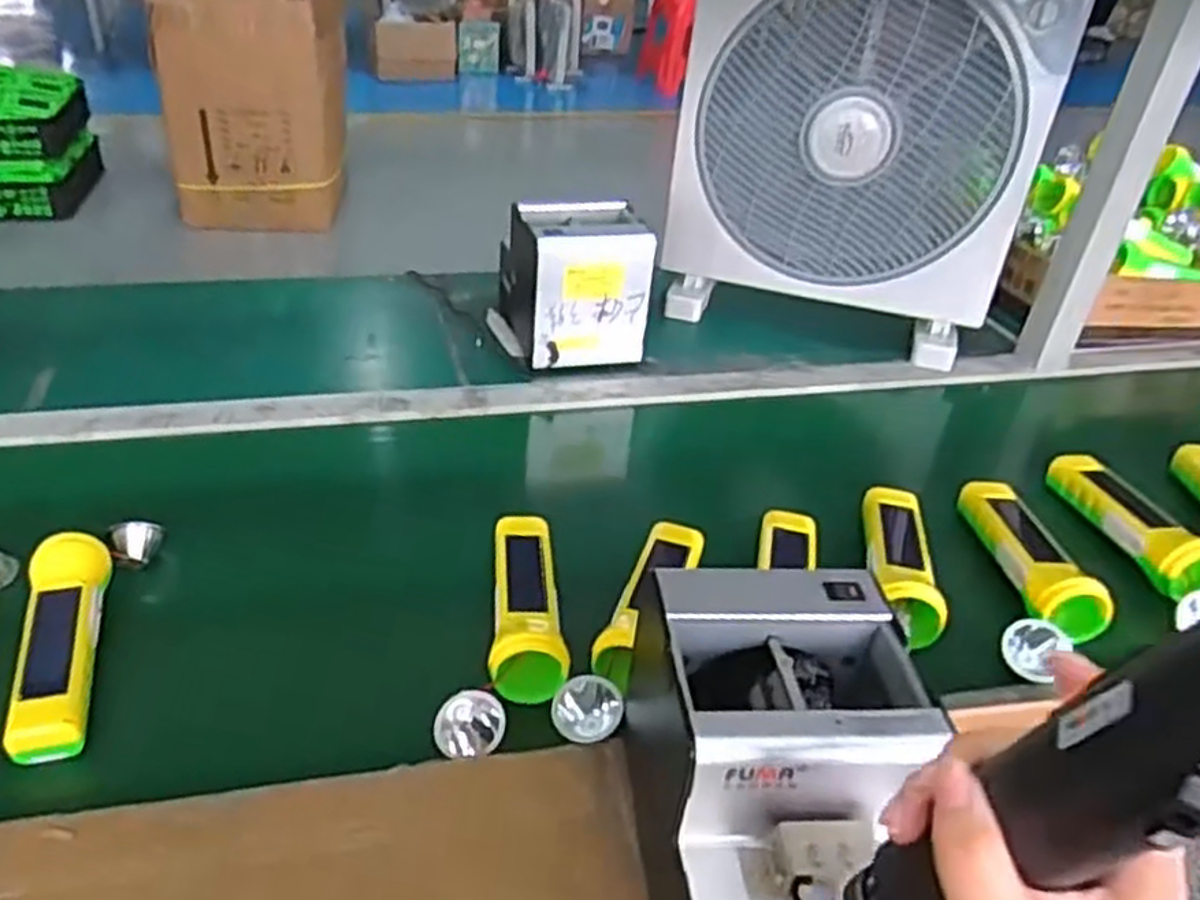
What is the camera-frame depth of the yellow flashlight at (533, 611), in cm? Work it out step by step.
Edges: (528, 515), (528, 705)
Actual size across the view ≈ 13.7 cm
Size in the image = 705 - 515 = 190 px
Focal length ≈ 910 px
Distance = focal length · actual size / size in the image = 910 · 13.7 / 190 = 65.6 cm
